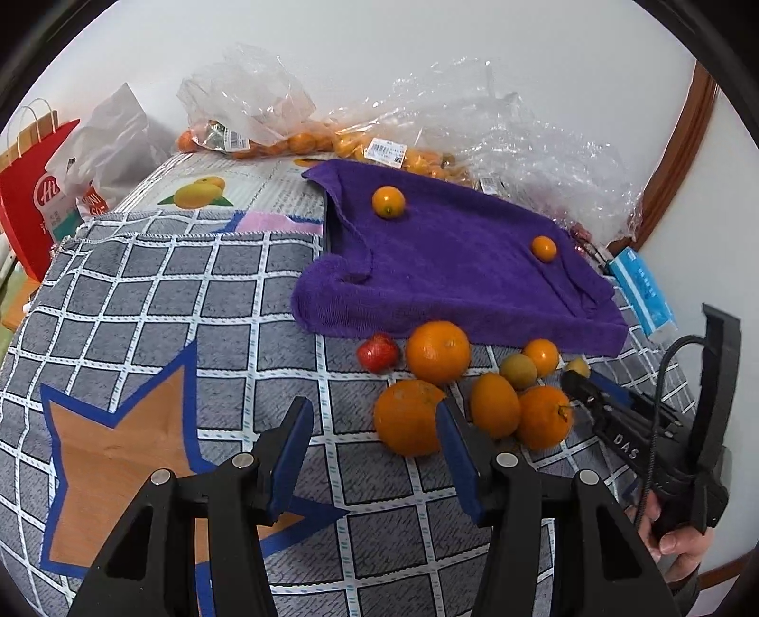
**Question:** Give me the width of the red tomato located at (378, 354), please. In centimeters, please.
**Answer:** 2.3

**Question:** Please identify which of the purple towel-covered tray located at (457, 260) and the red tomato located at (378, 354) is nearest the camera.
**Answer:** red tomato

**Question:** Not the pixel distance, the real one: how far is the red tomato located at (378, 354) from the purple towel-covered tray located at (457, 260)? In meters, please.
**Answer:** 0.152

